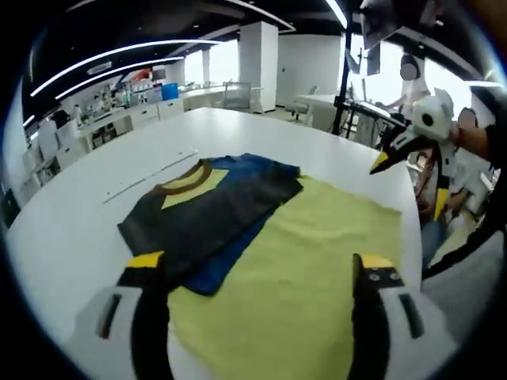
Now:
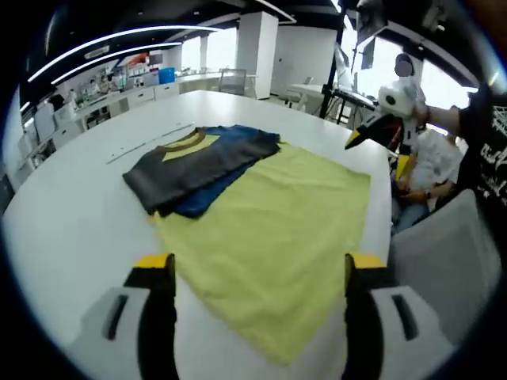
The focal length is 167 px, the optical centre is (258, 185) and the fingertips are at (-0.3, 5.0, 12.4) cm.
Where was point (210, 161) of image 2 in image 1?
[219, 211]
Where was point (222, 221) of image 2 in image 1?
[240, 301]
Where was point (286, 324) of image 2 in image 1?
out of view
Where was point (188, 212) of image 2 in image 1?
[199, 291]
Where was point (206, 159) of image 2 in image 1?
[214, 208]
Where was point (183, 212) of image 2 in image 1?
[193, 289]
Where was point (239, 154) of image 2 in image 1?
[254, 200]
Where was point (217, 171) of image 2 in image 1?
[229, 227]
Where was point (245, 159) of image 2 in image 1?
[262, 207]
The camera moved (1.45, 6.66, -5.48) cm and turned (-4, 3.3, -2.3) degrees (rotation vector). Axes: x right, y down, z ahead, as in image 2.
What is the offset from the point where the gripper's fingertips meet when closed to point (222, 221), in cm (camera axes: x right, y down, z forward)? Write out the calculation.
Same point in image 1: (240, 301)
Lens distortion: too large to triangulate
Depth by eye ~ 21.3 cm
Right of the camera ~ -4.8 cm
Down from the camera ~ 4.7 cm
From the fingertips = (right, down, depth) - fingertips = (-4.8, 4.7, 21.3) - (-0.3, 5.0, 12.4) = (-4.5, -0.3, 8.9) cm
If I closed now, would that point be between the fingertips? no
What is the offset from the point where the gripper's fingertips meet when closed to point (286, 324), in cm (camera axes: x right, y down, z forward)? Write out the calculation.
Same point in image 1: out of view, so can't triangulate
Depth by eye ~ 12.1 cm
Right of the camera ~ 2.7 cm
Down from the camera ~ 13.8 cm
From the fingertips = (right, down, depth) - fingertips = (2.7, 13.8, 12.1) - (-0.3, 5.0, 12.4) = (3.0, 8.8, -0.3) cm
If I closed now, would that point be between the fingertips? no
